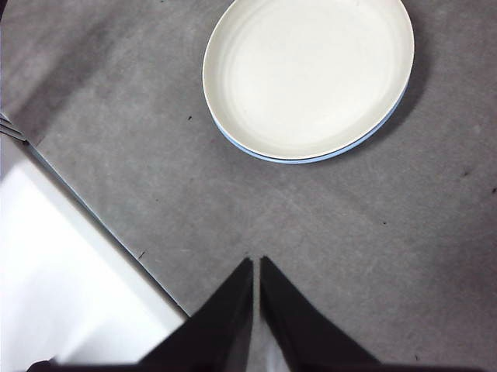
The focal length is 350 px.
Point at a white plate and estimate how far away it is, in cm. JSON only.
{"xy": [306, 75], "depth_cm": 35.8}
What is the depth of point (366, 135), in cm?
30.8
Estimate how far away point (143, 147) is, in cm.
40.0
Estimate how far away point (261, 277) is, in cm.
11.0
